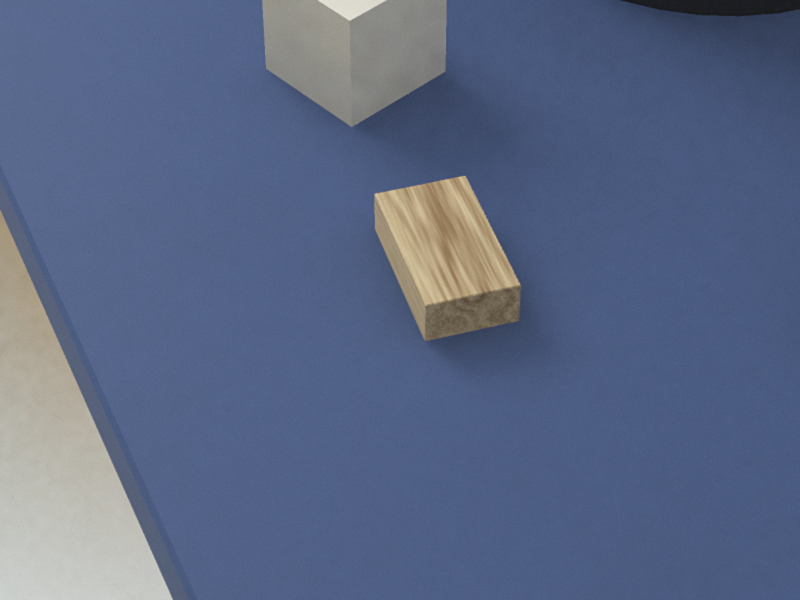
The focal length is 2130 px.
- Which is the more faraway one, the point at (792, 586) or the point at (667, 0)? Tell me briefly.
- The point at (667, 0), by depth.
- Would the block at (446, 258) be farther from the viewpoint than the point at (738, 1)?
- no
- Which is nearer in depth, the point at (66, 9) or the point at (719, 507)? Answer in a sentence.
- I'd say the point at (719, 507).
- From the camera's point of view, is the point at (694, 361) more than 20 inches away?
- yes
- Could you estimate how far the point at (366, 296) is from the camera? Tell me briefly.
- Maybe 30.5 inches.
